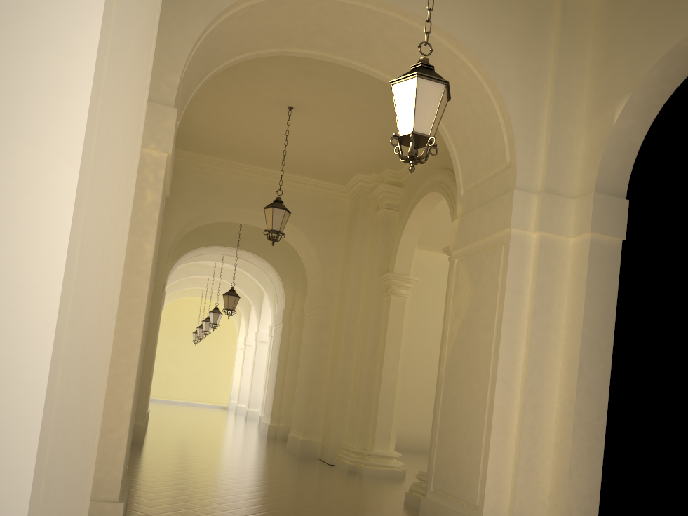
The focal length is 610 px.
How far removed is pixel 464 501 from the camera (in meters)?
6.54

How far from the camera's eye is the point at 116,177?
1909 millimetres

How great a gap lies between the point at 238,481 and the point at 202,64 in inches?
241

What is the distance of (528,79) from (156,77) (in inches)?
155

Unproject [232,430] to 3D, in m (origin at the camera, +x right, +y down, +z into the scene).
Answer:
(-3.65, 5.62, 19.51)

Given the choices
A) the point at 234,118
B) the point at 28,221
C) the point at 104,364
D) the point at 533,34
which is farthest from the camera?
the point at 234,118

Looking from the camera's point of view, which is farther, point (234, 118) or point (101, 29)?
point (234, 118)

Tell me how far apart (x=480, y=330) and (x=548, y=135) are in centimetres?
225

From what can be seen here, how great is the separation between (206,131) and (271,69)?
3231 mm

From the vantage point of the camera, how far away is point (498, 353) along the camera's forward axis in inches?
255

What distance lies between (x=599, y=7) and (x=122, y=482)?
7140 millimetres

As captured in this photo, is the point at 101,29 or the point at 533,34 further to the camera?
the point at 533,34

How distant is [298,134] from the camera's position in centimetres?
1270

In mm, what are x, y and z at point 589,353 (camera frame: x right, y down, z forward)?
(2561, 992, 6307)

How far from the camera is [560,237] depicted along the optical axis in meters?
6.80

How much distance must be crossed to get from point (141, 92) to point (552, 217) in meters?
5.32

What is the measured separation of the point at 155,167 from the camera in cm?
578

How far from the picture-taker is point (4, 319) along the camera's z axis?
1.15m

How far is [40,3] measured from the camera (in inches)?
50.3

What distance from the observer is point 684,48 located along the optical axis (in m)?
6.03

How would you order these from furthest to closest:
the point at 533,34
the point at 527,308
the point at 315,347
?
the point at 315,347
the point at 533,34
the point at 527,308

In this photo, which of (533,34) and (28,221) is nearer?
(28,221)

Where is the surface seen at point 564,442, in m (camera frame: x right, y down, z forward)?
(2.30, 1.91, 6.18)
